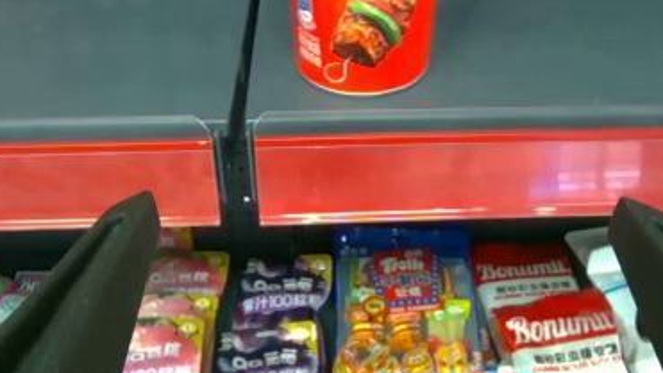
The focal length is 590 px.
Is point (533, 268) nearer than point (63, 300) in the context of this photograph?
No

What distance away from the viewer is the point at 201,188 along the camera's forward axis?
0.775 ft

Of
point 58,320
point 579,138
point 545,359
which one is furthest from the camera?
point 545,359

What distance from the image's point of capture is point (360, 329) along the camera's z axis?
562mm

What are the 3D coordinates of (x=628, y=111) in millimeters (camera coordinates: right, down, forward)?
(119, -30, 234)

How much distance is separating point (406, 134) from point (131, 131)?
0.107 m

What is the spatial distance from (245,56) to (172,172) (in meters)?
0.071

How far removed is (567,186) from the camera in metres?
0.241

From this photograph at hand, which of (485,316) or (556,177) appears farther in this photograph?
(485,316)

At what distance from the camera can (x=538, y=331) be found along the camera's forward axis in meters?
0.564

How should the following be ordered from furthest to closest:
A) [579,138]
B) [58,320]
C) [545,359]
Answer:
[545,359] → [579,138] → [58,320]

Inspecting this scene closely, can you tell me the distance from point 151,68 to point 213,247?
426 millimetres

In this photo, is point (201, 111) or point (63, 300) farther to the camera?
point (201, 111)

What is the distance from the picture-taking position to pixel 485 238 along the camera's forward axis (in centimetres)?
68.5

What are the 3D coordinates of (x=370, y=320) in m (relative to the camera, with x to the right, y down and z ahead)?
(0.038, 0.133, 0.567)

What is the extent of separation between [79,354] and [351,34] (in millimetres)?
170

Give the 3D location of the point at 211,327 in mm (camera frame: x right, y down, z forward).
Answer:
(-120, 141, 570)

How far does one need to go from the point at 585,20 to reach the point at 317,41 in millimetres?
142

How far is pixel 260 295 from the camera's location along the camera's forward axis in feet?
1.985

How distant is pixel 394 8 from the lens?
221 mm

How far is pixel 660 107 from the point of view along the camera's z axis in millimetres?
236

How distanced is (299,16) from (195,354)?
1.304 ft

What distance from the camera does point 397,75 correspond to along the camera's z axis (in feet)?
0.788
